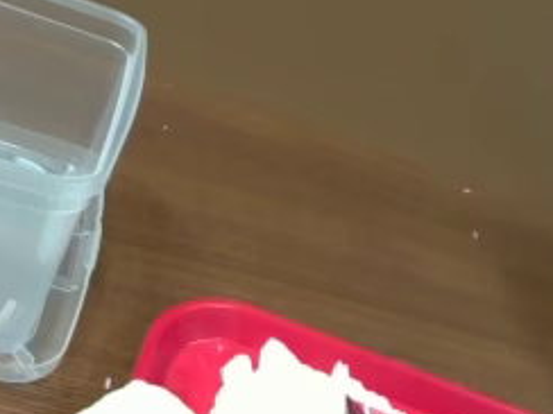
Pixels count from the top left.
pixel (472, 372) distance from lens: 441mm.
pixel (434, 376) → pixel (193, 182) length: 203mm.
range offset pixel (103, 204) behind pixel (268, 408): 69mm.
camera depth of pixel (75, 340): 335mm.
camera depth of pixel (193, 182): 493mm.
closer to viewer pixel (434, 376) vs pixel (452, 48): Pixel (434, 376).
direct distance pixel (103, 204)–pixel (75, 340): 96mm.
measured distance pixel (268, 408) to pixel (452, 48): 383mm.
